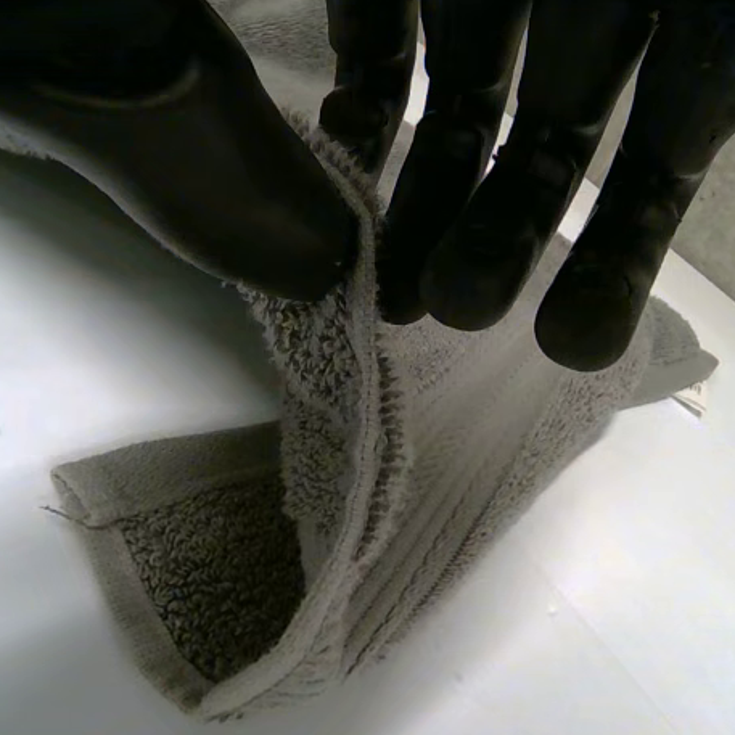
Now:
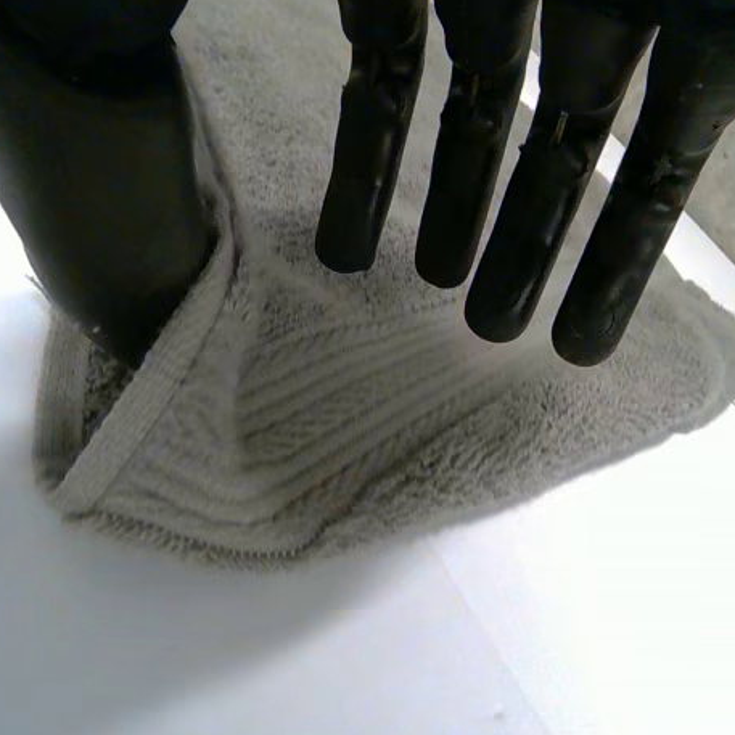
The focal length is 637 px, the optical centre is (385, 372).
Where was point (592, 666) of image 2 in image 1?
[619, 587]
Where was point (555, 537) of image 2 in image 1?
[582, 503]
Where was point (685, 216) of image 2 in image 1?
[673, 253]
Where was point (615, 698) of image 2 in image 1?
[638, 609]
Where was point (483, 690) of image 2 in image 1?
[542, 597]
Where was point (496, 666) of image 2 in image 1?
[549, 583]
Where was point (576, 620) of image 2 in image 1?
[604, 557]
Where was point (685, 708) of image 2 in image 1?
[694, 619]
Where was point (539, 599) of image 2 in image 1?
[575, 543]
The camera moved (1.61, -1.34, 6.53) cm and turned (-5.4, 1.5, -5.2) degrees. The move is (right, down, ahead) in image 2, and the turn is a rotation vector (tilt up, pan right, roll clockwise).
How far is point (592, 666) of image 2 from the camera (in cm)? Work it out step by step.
Match in image 1: (619, 587)
Lens distortion: small
Without the rotation = (619, 587) rotated by (5.4, -1.5, 5.2) degrees = (577, 539)
Shift in y = 539 - 666 = -127 px
Pixels from centre = 539 - 372 = 167 px
Depth = (focal length × move down - pixels from centre × move ahead) / shift = (637 × (-1.34) - 167 × 6.53) / (-127) = (-853.58 - 1090.51) / (-127) = -1944.09 / (-127) = 15.3 cm
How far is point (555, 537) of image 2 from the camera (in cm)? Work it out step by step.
Match in image 1: (582, 503)
Lens distortion: small
Without the rotation = (582, 503) rotated by (5.4, -1.5, 5.2) degrees = (551, 457)
Shift in y = 457 - 537 = -80 px
Pixels from centre = 457 - 372 = 85 px
Depth = (focal length × move down - pixels from centre × move ahead) / shift = (637 × (-1.34) - 85 × 6.53) / (-80) = (-853.58 - 555.05) / (-80) = -1408.63 / (-80) = 17.6 cm
